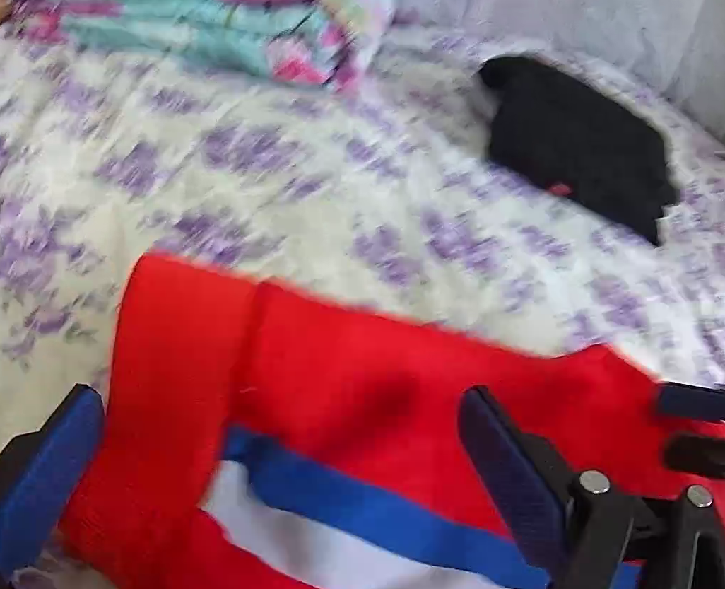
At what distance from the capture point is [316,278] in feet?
0.650

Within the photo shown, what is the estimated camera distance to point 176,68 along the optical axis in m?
0.337

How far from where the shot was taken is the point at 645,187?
426 millimetres

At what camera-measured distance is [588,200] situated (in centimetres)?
42.0

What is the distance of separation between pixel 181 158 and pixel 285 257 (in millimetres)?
103

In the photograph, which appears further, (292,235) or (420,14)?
(420,14)

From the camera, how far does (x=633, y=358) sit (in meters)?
0.270

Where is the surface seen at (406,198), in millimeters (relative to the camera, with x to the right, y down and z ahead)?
(32, -66, 297)

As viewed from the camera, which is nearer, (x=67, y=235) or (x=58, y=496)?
(x=58, y=496)

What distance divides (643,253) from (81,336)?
501mm

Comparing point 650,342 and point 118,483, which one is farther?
point 650,342

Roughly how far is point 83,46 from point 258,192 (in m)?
0.321

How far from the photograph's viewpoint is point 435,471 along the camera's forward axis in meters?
0.133

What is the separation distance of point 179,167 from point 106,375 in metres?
0.146

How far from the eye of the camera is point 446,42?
62.8 cm

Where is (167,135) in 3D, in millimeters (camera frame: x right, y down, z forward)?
(-125, -104, 249)

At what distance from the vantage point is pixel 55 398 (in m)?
0.116

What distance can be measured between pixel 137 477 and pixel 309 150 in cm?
23.6

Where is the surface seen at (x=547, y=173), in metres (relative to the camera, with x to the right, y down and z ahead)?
(0.194, -0.119, 0.407)

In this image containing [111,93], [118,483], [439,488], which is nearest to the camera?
[118,483]

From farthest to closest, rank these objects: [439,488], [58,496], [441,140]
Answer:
[441,140], [439,488], [58,496]

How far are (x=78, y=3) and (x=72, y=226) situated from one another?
14.36 inches

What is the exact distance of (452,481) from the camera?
5.28 inches
